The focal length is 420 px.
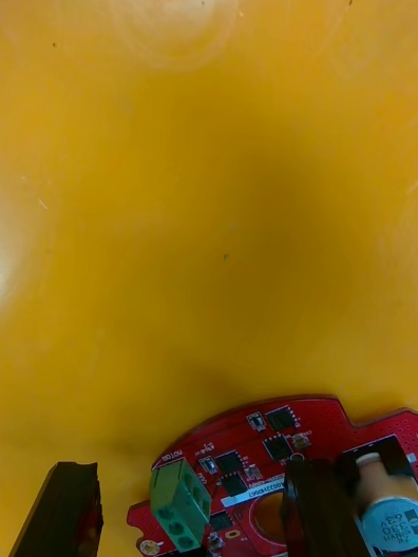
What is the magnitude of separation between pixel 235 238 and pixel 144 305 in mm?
25

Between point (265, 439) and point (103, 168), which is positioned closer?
point (103, 168)

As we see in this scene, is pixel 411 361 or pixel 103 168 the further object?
pixel 411 361

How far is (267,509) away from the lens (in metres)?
0.115

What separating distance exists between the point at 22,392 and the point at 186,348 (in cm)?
4.5

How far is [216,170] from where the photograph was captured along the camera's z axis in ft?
0.261

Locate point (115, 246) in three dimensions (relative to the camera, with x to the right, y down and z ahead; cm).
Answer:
(-2.0, -0.7, 8.6)

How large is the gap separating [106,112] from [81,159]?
0.033ft

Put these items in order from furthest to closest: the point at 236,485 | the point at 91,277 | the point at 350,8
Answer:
the point at 236,485, the point at 91,277, the point at 350,8

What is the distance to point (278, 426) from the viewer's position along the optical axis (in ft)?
0.342

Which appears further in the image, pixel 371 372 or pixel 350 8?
pixel 371 372

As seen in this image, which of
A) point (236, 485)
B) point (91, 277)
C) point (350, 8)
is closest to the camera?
point (350, 8)

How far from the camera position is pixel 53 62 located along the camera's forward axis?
7.2 cm

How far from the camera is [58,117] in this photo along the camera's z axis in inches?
2.97

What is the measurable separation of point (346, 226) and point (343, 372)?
37mm

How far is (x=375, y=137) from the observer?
0.077 metres

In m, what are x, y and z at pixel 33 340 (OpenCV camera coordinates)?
(-0.042, 0.015, 0.097)

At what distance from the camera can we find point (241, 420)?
105 millimetres

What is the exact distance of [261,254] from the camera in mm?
87

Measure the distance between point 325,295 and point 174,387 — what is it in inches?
1.67

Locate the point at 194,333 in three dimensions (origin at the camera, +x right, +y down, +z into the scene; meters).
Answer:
(-0.003, 0.013, 0.095)

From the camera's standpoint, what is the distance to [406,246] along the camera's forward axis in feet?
0.283

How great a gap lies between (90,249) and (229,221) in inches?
1.17
